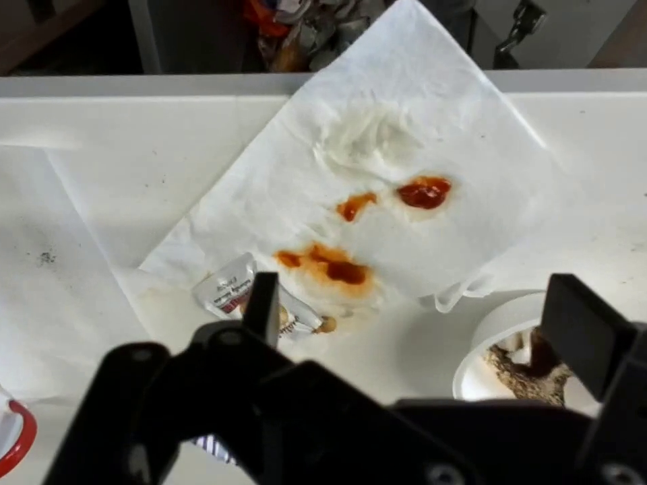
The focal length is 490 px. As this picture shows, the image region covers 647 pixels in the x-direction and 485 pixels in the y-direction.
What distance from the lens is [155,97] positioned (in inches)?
12.18

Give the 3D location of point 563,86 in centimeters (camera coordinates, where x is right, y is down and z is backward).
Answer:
(14.6, -9.5, -30.5)

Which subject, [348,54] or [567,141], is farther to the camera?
[567,141]

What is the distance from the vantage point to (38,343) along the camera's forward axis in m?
0.462

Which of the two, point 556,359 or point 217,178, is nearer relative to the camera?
point 217,178

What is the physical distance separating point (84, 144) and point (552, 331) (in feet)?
0.999

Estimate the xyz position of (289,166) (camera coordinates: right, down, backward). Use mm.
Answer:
(-23, -52, -337)

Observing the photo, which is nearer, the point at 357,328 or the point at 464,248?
the point at 464,248

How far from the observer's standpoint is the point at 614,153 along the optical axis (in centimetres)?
32.1

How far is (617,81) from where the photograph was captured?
0.305 meters

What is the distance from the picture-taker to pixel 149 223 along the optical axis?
37.1cm

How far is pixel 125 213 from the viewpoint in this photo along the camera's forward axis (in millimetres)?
365

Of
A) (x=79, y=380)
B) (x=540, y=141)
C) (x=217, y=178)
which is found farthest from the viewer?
(x=79, y=380)

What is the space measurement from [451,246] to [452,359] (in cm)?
13.7

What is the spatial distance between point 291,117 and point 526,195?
167mm

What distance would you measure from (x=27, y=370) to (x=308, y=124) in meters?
0.392

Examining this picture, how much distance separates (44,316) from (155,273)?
0.123 metres

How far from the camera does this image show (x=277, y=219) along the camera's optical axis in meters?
0.365

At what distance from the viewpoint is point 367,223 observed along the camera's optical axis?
36.5 centimetres

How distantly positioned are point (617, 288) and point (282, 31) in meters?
0.588

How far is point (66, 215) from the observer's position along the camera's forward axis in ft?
1.208

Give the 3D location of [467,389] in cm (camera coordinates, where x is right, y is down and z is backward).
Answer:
(12.8, 13.0, -44.1)

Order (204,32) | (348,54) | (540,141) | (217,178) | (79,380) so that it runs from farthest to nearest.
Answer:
(204,32) > (79,380) > (217,178) > (540,141) > (348,54)
